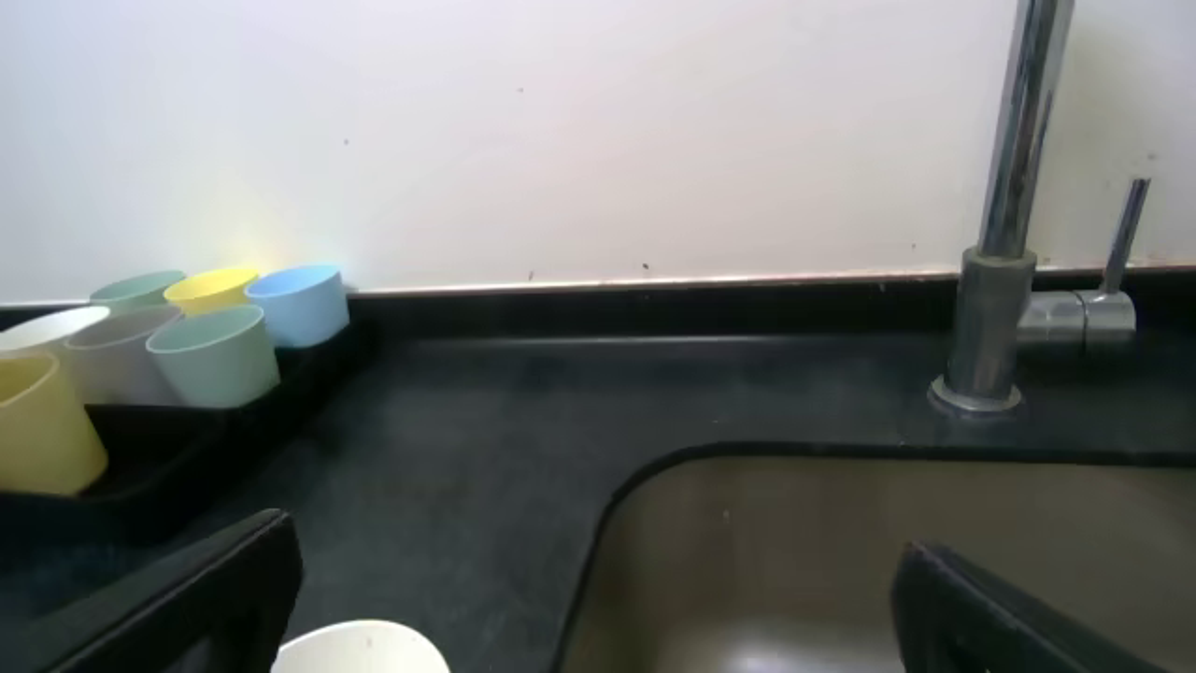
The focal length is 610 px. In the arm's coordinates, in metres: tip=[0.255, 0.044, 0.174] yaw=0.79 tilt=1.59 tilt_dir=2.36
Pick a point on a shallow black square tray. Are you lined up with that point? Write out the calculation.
Shallow black square tray: at (146, 503)
Spot straight below the gripper: below the picture
Offset right in the picture ≈ -0.283 m
Offset up in the picture ≈ 0.192 m
Picture right, in the arm's axes = (cos(yaw), sin(yaw)) = (cos(0.79), sin(0.79)) = (0.704, 0.710)
Picture up, in the arm's axes = (-sin(yaw), cos(yaw)) = (-0.710, 0.704)
Move = offset right × picture right + offset up × picture up = -0.283 × (0.704, 0.710) + 0.192 × (-0.710, 0.704) = (-0.336, -0.066) m
New position = tip + move = (0.255, 0.044) + (-0.336, -0.066) = (-0.081, -0.022) m
Distance to move = √((-0.336)² + (-0.066)²) = 0.342 m
Lined up (within 0.02 m)? 0.342 ≥ 0.02, so no
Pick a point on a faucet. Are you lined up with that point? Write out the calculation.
Faucet: at (978, 389)
Spot straight below the gripper: below the picture
Offset right in the picture ≈ 0.208 m
Offset up in the picture ≈ 0.250 m
Picture right, in the arm's axes = (cos(yaw), sin(yaw)) = (cos(0.79), sin(0.79)) = (0.704, 0.710)
Picture up, in the arm's axes = (-sin(yaw), cos(yaw)) = (-0.710, 0.704)
Move = offset right × picture right + offset up × picture up = 0.208 × (0.704, 0.710) + 0.250 × (-0.710, 0.704) = (-0.031, 0.324) m
New position = tip + move = (0.255, 0.044) + (-0.031, 0.324) = (0.224, 0.368) m
Distance to move = √((-0.031)² + 0.324²) = 0.325 m
Lined up (within 0.02 m)? 0.325 ≥ 0.02, so no
